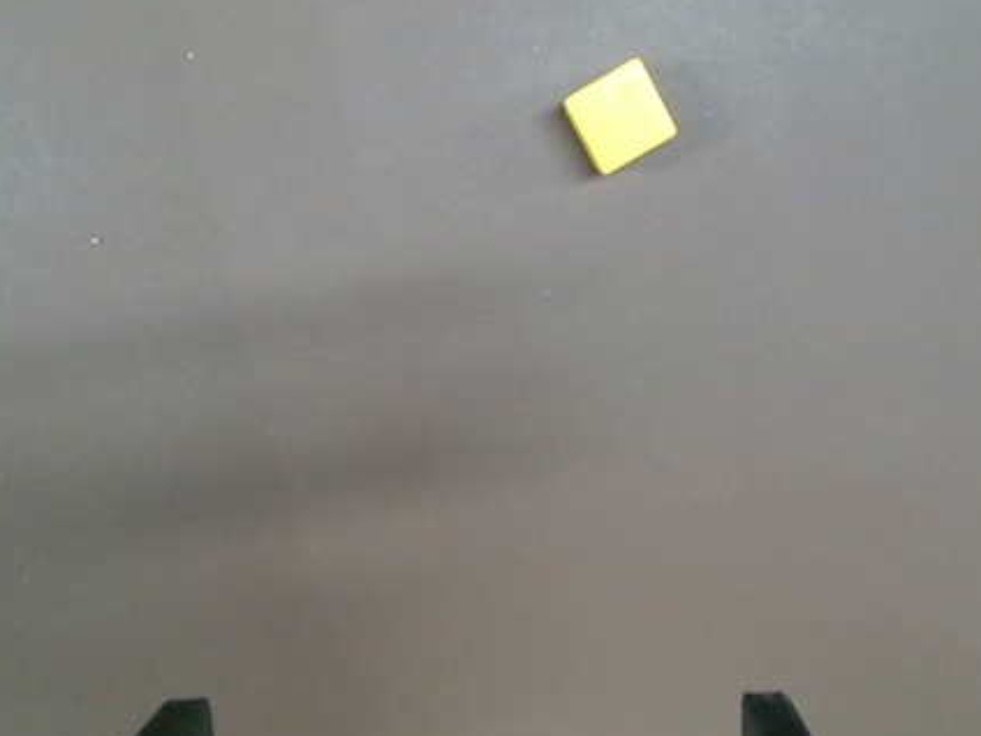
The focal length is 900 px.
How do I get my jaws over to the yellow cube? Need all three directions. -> right 63 mm, up 172 mm, forward 385 mm
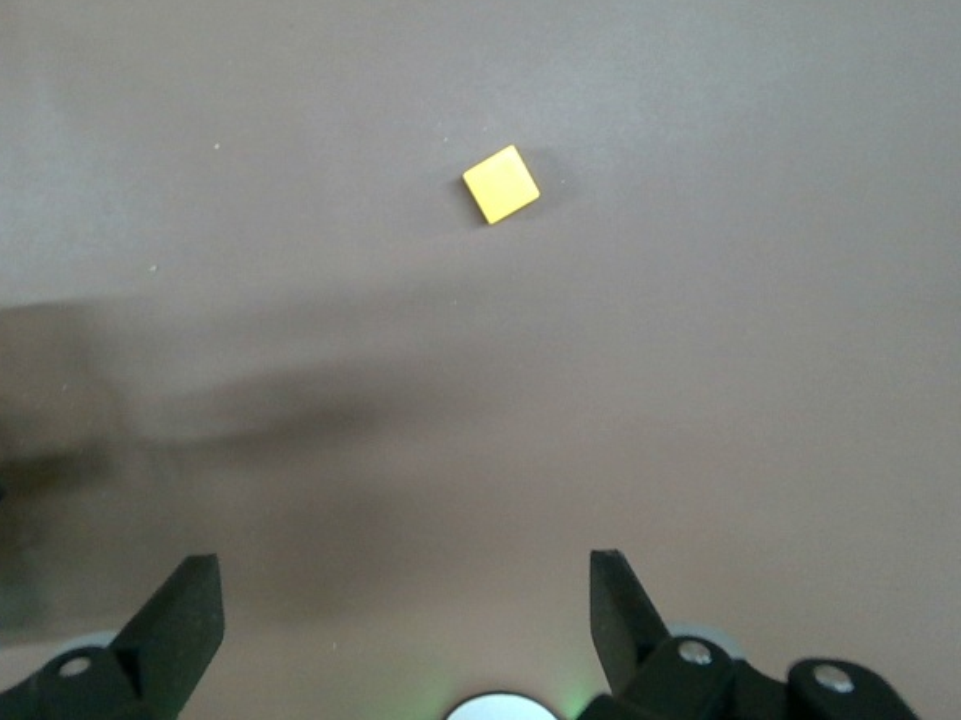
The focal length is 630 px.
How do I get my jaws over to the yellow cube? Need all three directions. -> right 62 mm, up 142 mm, forward 398 mm
